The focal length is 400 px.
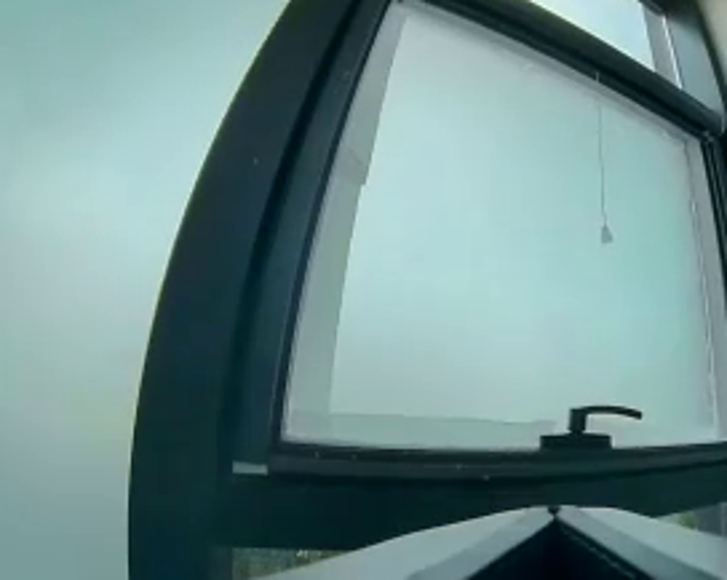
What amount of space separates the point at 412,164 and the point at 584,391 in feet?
1.464

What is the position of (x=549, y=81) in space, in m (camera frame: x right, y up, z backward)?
(0.353, 0.452, -0.742)

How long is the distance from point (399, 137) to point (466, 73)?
0.223m

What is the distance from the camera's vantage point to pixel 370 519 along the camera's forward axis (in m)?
0.398

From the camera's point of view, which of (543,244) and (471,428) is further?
(543,244)

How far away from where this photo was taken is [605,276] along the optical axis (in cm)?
61.5

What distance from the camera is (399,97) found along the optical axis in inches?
26.32

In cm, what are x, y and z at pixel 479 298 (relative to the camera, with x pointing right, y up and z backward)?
(16.4, -1.1, -57.2)

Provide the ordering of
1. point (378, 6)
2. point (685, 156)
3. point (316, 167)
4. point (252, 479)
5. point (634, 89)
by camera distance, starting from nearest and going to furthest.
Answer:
point (252, 479)
point (316, 167)
point (378, 6)
point (634, 89)
point (685, 156)

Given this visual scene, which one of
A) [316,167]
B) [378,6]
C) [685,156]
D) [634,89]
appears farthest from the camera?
[685,156]

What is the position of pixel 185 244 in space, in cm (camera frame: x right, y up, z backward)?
(-17.7, 4.5, -42.7)

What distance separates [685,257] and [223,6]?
999 mm

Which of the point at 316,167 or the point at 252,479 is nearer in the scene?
the point at 252,479

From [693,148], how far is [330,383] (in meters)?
0.946

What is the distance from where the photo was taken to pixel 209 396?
1.253ft

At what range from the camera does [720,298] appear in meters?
0.607

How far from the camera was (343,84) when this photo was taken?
1.734 feet

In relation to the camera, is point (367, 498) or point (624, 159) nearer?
point (367, 498)

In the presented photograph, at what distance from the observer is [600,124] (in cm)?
74.2

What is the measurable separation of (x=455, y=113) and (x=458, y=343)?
406 millimetres

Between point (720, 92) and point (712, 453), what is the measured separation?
0.845m

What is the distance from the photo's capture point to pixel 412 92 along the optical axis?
0.677 m

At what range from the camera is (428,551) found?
0.084 m
